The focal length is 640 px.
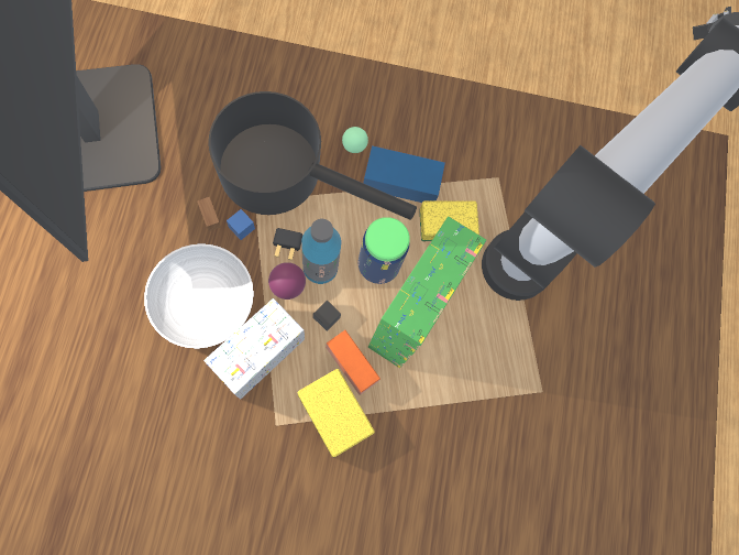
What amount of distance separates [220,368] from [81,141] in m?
0.459

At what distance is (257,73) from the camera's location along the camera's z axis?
3.638 ft

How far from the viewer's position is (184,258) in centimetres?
98.1

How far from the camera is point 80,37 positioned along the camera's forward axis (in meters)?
1.099

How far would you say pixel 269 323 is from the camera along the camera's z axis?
914mm

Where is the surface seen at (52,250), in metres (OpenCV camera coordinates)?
(-0.496, -0.042, 0.992)

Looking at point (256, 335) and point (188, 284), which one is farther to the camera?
point (188, 284)

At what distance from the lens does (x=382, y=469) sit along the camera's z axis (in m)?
0.944

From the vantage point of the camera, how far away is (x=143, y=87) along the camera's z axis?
3.518 feet

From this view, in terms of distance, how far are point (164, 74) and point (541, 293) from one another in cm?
73.2

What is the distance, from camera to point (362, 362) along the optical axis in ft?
3.088

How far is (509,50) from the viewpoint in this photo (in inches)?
77.11

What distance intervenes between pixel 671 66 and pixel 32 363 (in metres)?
1.924

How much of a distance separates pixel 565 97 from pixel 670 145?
130.3 centimetres

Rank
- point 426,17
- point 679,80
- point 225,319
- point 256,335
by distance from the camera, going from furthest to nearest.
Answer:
point 426,17 > point 225,319 > point 256,335 > point 679,80

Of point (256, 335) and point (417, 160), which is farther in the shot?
point (417, 160)

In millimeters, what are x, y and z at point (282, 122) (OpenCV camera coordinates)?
(-146, -257, 1070)
